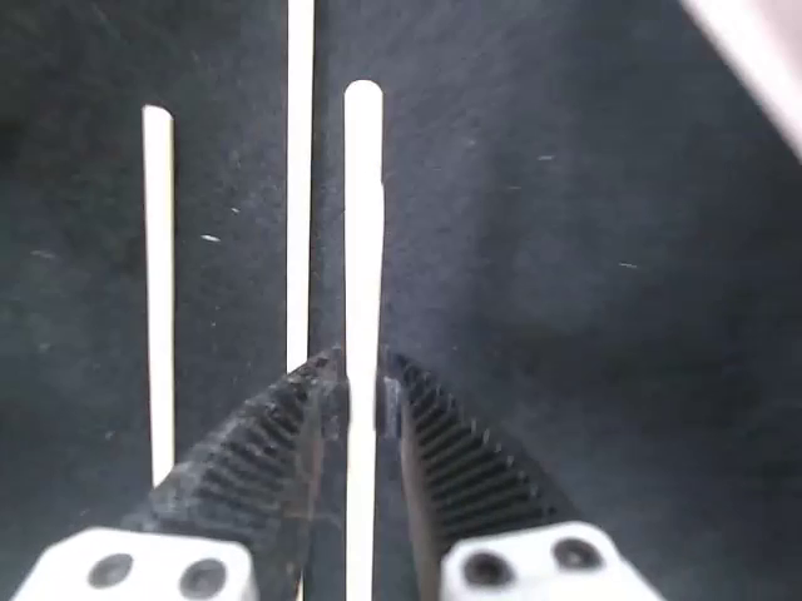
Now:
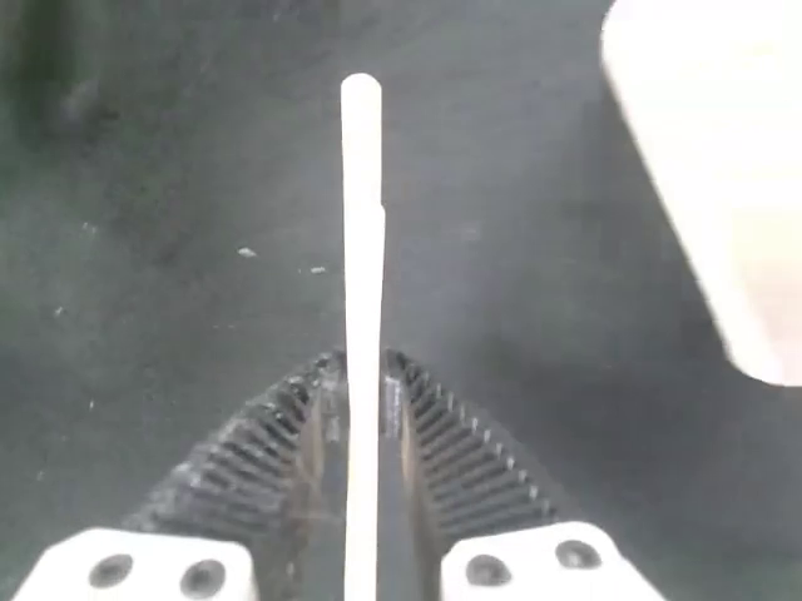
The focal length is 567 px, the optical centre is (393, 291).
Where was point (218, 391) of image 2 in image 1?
[222, 395]
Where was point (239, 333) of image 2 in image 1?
[228, 328]
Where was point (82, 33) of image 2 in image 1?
out of view
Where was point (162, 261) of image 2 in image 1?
[125, 266]
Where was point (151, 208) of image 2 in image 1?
[97, 210]
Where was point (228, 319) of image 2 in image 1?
[212, 315]
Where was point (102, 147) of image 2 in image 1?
[29, 154]
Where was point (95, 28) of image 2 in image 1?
out of view
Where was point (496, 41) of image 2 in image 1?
out of view
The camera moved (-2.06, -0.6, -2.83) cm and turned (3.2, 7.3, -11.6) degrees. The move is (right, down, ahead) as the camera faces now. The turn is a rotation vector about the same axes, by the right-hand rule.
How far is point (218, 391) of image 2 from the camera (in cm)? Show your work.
Same point in image 1: (222, 395)
Lens distortion: small
With the camera's turn undone = (222, 395) rotated by (-3.2, -7.3, 11.6) degrees = (115, 388)
Disparity in x = 115 - 218 = -103 px
Pixels from centre = 115 - 393 = -278 px
Depth = (focal length · move right - pixels from centre · move ahead) / disparity = (567 · (-2.06) - (-278) · (-2.83)) / (-103) = (-1168.02 - 786.74) / (-103) = -1954.76 / (-103) = 19.0 cm
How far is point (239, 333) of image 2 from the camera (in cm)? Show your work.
Same point in image 1: (228, 328)
Lens distortion: small
With the camera's turn undone = (228, 328) rotated by (-3.2, -7.3, 11.6) degrees = (138, 319)
Disparity in x = 138 - 239 = -101 px
Pixels from centre = 138 - 393 = -255 px
Depth = (focal length · move right - pixels from centre · move ahead) / disparity = (567 · (-2.06) - (-255) · (-2.83)) / (-101) = (-1168.02 - 721.65) / (-101) = -1889.67 / (-101) = 18.7 cm
